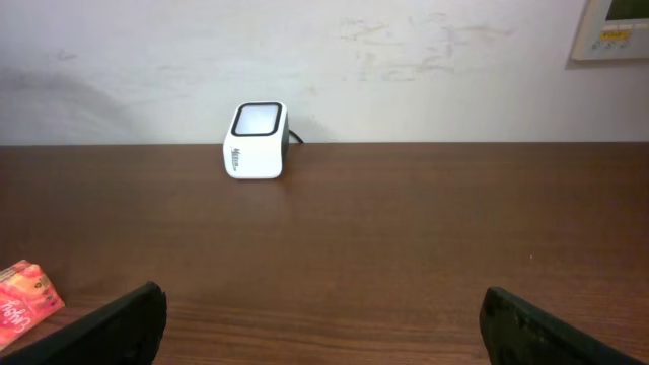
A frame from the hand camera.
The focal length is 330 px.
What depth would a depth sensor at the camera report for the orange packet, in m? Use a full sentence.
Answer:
The camera's distance to the orange packet comes out to 0.283 meters.
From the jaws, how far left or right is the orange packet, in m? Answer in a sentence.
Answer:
Measured sideways from the fingers, the position of the orange packet is 0.254 meters to the left.
